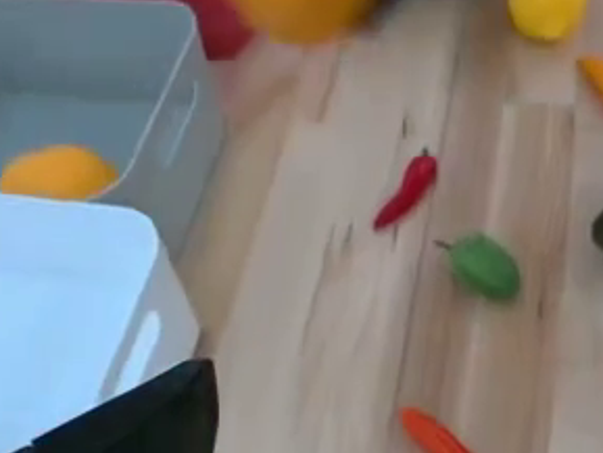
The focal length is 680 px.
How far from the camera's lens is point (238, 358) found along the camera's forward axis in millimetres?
358

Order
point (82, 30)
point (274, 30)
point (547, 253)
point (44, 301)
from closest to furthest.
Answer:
point (274, 30), point (547, 253), point (44, 301), point (82, 30)

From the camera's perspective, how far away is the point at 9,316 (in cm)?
39.7

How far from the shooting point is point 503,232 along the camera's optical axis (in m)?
0.365

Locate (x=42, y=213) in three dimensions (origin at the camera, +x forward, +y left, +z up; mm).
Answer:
(339, 122, 5)

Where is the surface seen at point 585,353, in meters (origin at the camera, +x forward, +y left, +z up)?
(0.318, -0.141, -0.063)

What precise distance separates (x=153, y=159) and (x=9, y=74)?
0.188 metres

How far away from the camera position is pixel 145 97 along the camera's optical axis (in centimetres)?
46.8

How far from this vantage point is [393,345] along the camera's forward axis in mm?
343

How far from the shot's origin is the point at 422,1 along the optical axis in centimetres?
47.9

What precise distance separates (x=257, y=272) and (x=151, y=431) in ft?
0.989

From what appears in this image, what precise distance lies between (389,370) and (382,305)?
0.037 metres

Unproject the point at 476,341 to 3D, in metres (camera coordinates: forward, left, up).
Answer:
(0.335, -0.090, -0.059)

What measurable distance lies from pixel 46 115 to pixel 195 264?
17.0cm

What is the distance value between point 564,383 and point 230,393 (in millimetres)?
168

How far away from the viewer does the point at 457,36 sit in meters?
0.454

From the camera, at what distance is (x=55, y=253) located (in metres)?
0.373

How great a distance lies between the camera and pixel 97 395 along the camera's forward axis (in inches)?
10.74

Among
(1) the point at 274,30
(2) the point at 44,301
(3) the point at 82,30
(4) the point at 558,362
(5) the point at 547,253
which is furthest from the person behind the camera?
(3) the point at 82,30

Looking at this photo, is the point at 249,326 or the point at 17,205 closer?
the point at 17,205

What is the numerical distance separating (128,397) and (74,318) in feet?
1.028

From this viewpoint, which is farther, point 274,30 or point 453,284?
point 453,284

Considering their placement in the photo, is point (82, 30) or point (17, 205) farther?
point (82, 30)
